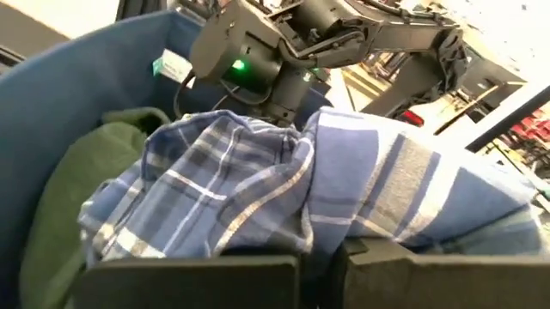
(1) From this vantage point, how far off is the plaid cloth at [311, 214]?
Solution: 6.5 centimetres
(2) For this image, is point [298, 211] less than 9 centimetres away from the camera? Write 1 for yes and 0 for no.
Solution: 1
(3) How far away does point [456, 77] sit from the point where this was shot?
Solution: 39.9 centimetres
